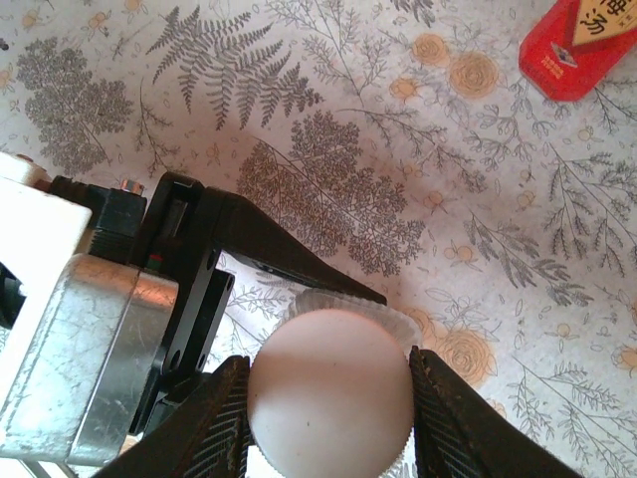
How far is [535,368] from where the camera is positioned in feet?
0.91

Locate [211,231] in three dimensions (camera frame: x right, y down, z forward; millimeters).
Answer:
(-41, -4, 146)

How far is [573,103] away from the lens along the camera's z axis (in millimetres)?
298

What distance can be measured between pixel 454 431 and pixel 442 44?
1.064ft

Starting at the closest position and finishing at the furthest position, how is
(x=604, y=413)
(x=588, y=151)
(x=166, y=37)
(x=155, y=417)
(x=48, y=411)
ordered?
(x=48, y=411)
(x=155, y=417)
(x=604, y=413)
(x=588, y=151)
(x=166, y=37)

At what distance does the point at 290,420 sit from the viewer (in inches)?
3.33

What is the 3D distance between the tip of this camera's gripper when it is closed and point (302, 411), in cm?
1.3

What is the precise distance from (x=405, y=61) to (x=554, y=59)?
0.348 ft

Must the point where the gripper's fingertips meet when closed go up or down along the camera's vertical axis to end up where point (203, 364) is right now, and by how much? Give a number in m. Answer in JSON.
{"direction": "down", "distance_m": 0.028}

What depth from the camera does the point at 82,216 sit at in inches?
3.34

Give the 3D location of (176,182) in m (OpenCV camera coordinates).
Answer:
(-0.055, -0.023, 0.149)

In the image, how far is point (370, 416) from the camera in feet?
0.28

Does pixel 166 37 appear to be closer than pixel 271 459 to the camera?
No

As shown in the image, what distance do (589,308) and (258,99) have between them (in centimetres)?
30.0

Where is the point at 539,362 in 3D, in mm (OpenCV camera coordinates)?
(159, 87, 278)

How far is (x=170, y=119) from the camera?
1.053 ft

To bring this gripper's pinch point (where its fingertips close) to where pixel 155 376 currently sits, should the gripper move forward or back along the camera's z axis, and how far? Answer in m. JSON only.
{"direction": "forward", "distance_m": 0.044}

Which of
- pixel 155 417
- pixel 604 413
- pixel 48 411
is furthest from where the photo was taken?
pixel 604 413

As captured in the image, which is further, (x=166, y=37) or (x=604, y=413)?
(x=166, y=37)

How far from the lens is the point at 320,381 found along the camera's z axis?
0.284 ft

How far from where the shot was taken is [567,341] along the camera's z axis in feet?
0.91

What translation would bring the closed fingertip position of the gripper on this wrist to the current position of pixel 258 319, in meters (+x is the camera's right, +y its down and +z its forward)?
(-0.049, 0.026, 0.201)

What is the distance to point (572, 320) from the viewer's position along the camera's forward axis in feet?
0.92

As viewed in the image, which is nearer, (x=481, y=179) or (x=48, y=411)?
(x=48, y=411)

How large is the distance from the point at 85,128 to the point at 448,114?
0.989 ft

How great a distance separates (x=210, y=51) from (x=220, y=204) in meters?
0.24

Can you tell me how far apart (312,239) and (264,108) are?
4.54 inches
